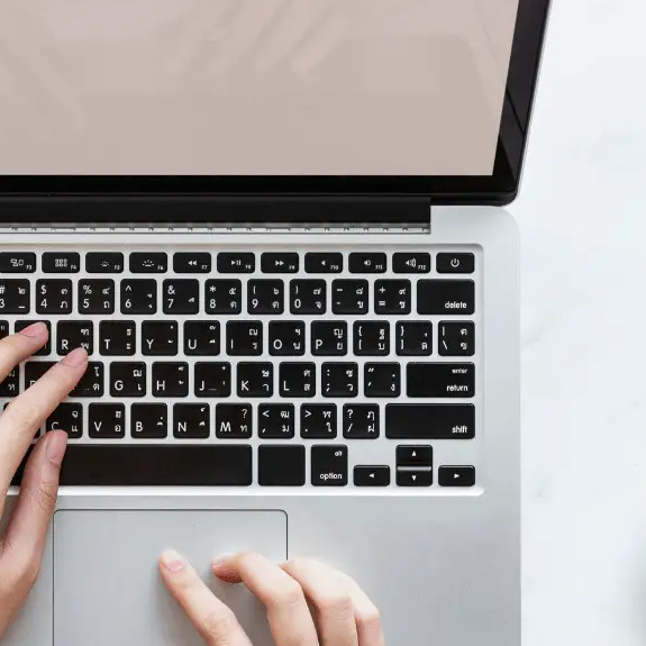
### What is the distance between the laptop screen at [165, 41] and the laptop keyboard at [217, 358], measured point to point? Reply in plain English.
It's about 14.1 cm.

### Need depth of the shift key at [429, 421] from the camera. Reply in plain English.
That's 54.0 cm.

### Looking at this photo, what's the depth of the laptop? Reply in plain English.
I'd estimate 54.3 cm.

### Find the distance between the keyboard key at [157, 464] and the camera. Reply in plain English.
53.9 cm.

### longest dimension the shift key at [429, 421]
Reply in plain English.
I'd guess 3.9 cm.

